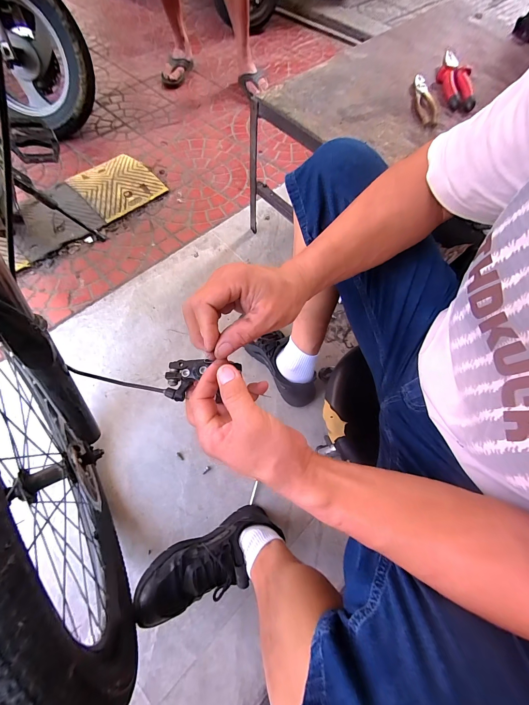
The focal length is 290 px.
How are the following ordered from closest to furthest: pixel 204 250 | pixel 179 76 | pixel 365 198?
pixel 365 198 < pixel 204 250 < pixel 179 76

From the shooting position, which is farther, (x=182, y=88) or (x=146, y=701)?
(x=182, y=88)

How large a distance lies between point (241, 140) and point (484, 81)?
806 mm

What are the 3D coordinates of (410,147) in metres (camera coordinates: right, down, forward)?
(0.289, -0.407, 0.568)

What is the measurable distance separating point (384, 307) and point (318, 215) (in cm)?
17.8

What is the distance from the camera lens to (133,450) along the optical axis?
0.67m

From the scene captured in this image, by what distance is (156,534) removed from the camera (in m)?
0.62

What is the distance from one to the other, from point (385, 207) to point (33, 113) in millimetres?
1460

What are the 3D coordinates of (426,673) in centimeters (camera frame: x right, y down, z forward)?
(10.6, 20.9, 18.7)

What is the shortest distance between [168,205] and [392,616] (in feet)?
3.70

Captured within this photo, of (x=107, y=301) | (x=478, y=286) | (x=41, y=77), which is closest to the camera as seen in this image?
(x=478, y=286)

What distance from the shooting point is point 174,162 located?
108.8 cm

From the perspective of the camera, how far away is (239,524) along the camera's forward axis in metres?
0.56

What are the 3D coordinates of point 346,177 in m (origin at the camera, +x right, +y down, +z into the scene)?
(0.117, -0.250, 0.409)

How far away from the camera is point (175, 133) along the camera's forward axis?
3.850 ft

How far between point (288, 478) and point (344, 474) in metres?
0.06

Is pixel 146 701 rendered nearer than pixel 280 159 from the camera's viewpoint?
Yes

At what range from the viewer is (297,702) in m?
0.23

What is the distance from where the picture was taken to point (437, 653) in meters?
0.20

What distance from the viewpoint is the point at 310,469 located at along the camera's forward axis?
0.862 feet

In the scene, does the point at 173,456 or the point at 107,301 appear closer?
the point at 173,456

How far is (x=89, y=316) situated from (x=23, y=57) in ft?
3.37

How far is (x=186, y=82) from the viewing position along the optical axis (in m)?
1.35
